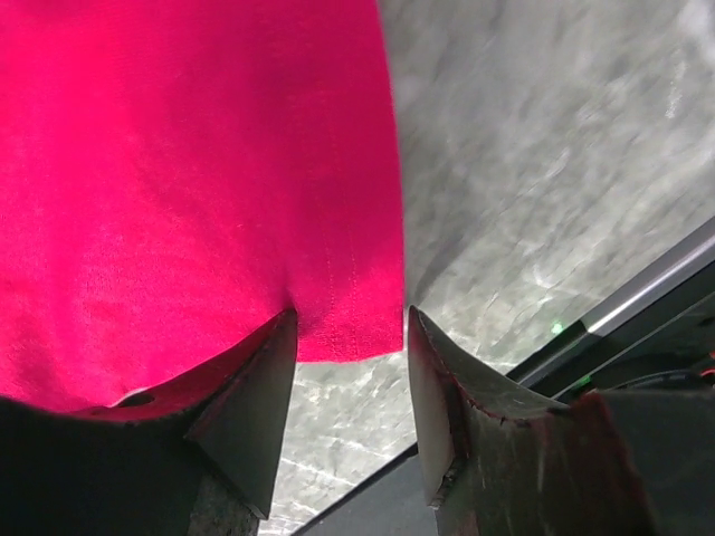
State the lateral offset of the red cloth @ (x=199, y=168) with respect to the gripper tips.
Best guess: 3.6cm to the left.
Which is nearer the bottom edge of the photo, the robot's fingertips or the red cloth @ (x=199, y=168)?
The robot's fingertips are closer to the bottom edge than the red cloth @ (x=199, y=168).
